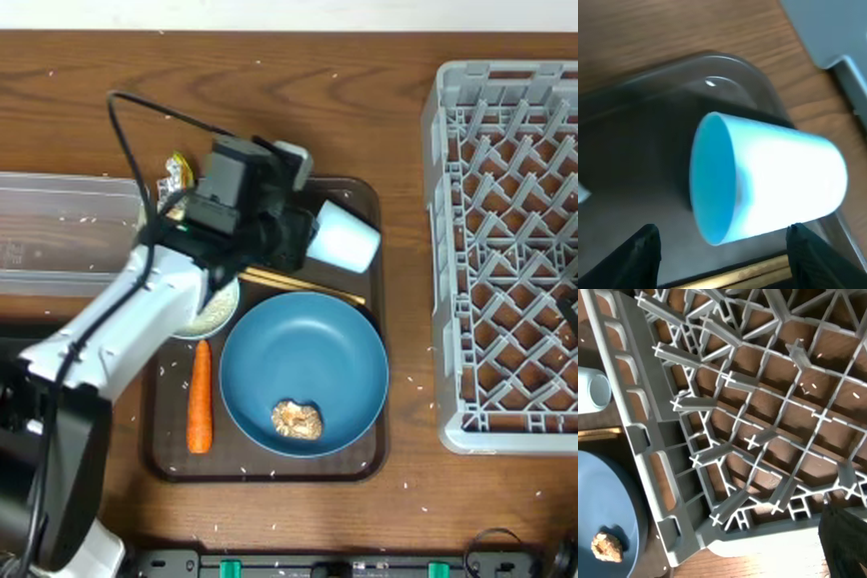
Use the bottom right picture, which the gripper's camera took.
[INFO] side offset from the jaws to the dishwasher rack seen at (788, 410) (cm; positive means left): -9.4
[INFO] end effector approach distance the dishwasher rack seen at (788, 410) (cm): 18.7
